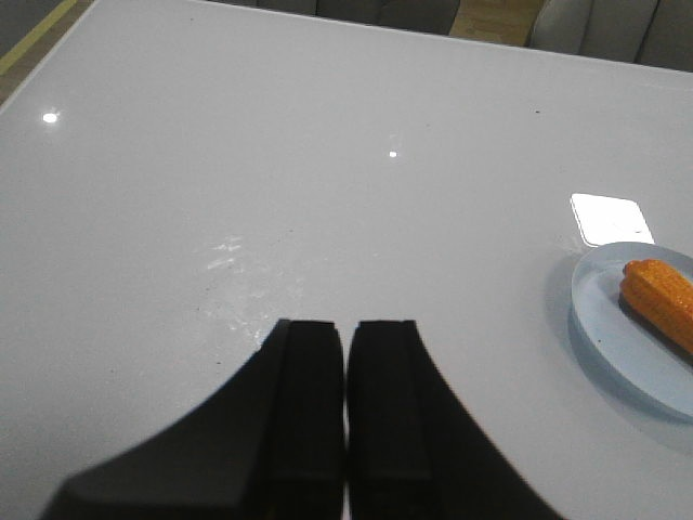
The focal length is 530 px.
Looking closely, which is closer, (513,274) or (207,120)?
(513,274)

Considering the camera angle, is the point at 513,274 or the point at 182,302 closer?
the point at 182,302

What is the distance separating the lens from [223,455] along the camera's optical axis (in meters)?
0.069

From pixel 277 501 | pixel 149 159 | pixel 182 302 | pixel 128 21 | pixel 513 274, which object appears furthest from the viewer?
pixel 128 21

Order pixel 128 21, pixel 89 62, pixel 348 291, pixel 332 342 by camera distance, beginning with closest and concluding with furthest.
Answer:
pixel 332 342 < pixel 348 291 < pixel 89 62 < pixel 128 21

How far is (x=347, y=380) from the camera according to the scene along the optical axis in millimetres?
103

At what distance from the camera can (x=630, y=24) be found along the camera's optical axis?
972 millimetres

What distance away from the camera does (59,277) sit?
0.433 metres

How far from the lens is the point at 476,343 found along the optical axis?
440mm

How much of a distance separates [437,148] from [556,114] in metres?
0.202

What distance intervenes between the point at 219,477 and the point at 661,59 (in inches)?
46.09

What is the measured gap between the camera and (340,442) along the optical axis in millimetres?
78

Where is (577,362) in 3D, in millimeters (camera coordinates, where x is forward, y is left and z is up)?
(440, -189, -104)

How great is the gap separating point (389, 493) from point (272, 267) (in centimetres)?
40.3

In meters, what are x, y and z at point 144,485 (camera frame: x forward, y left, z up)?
(0.062, 0.023, -0.029)

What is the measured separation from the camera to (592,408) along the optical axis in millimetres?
412

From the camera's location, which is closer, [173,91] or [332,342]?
[332,342]

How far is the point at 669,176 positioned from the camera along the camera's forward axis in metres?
0.644

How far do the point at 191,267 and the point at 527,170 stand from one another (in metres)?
0.391

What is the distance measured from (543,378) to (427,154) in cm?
28.7

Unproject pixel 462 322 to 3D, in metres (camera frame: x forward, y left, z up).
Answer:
(0.453, -0.098, -0.074)

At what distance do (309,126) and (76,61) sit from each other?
0.296 metres

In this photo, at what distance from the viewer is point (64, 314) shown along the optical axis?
0.410 metres
